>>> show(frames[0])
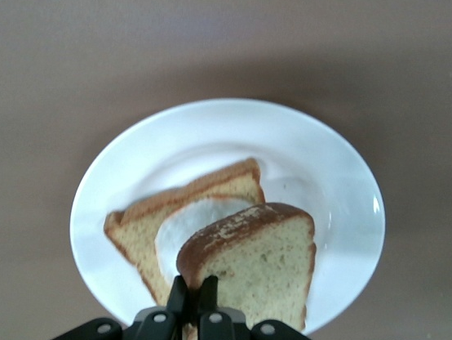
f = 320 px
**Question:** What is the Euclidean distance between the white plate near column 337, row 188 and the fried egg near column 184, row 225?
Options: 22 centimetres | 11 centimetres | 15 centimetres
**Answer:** 11 centimetres

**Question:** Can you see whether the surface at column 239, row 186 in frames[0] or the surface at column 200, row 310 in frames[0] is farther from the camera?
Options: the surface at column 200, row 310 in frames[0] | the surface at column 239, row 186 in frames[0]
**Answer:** the surface at column 239, row 186 in frames[0]

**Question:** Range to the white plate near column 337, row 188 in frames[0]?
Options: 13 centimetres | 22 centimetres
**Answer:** 22 centimetres

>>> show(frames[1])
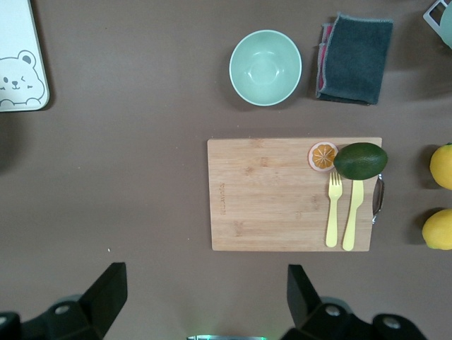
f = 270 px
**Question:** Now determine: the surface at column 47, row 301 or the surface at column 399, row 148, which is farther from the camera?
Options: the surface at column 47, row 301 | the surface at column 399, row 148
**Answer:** the surface at column 47, row 301

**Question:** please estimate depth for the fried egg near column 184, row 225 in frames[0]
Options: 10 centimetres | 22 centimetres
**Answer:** 22 centimetres

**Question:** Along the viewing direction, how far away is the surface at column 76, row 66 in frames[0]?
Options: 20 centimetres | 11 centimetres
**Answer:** 20 centimetres

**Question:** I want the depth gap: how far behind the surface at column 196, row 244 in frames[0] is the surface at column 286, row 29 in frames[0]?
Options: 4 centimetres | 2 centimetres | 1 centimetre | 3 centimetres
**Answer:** 4 centimetres

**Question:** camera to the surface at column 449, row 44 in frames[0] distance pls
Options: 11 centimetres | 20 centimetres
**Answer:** 20 centimetres

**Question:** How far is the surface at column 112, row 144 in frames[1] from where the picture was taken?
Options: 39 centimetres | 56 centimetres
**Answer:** 56 centimetres

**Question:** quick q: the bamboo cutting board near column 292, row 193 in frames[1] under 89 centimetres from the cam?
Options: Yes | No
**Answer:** Yes

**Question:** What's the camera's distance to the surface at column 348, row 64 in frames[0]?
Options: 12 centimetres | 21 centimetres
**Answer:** 21 centimetres

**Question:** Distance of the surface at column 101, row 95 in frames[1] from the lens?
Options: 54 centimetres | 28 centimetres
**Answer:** 54 centimetres

